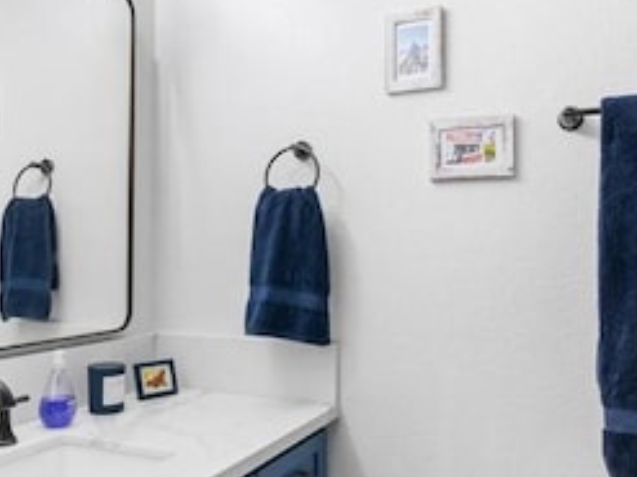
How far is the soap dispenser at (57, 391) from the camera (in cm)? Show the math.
Endpoints: (57, 352), (57, 430)
Physical size ≈ 17.7 cm
Size in pixels = 430 − 352 = 78 px
Focal length ≈ 660 px
Distance from the camera = focal length × physical size / size in pixels = 660 × 17.7 / 78 = 149.8 cm
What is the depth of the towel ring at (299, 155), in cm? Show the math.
Endpoints: (264, 168), (321, 168)
Physical size ≈ 14.8 cm
Size in pixels = 321 − 264 = 57 px
Distance from the camera = focal length × physical size / size in pixels = 660 × 14.8 / 57 = 171.4 cm
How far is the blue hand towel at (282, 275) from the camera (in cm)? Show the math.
Endpoints: (288, 187), (288, 341)
Physical size ≈ 37.7 cm
Size in pixels = 341 − 187 = 154 px
Distance from the camera = focal length × physical size / size in pixels = 660 × 37.7 / 154 = 161.6 cm
